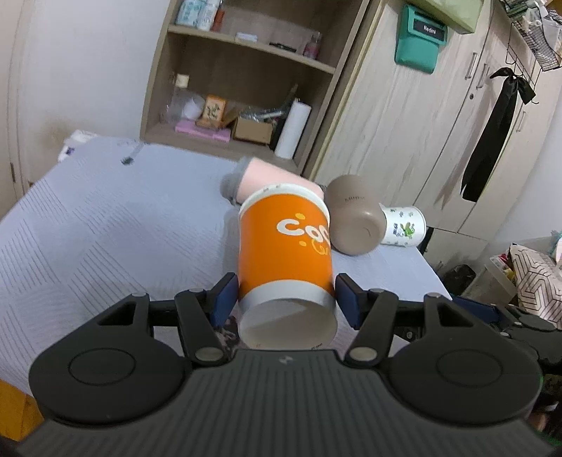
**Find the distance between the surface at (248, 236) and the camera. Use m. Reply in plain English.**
I'd estimate 0.169 m.

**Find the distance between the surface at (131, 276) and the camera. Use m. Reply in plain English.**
I'd estimate 0.184 m.

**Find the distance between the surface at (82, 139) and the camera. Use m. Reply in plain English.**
I'd estimate 0.692 m.

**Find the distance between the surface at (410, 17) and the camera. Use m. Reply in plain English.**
I'd estimate 0.442 m.

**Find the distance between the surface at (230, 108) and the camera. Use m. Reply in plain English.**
I'd estimate 0.863 m.

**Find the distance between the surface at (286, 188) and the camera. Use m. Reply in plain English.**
I'd estimate 0.189 m.

